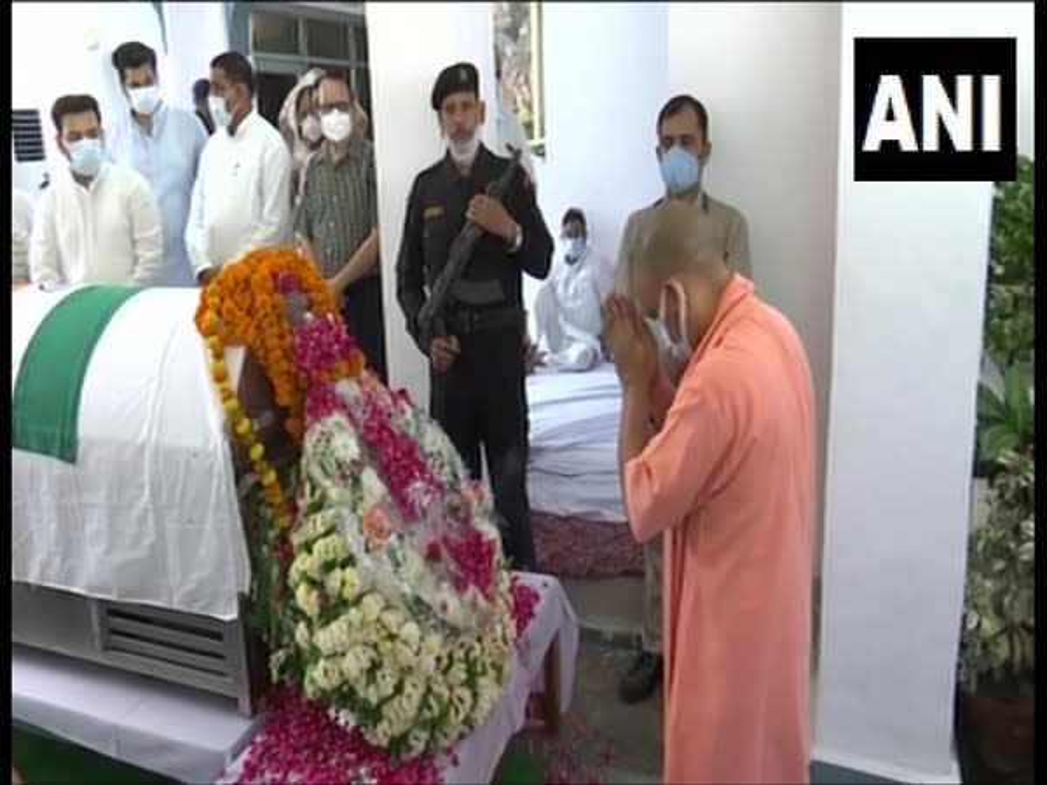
1. How long would a straight line from the dark trousers at (491, 426) to the rifle at (459, 259) be? Roughly is fine.
0.6 meters
2. Compute the depth of the dark trousers at (491, 426) in camera coordinates. Roughly is fine.
4.5 meters
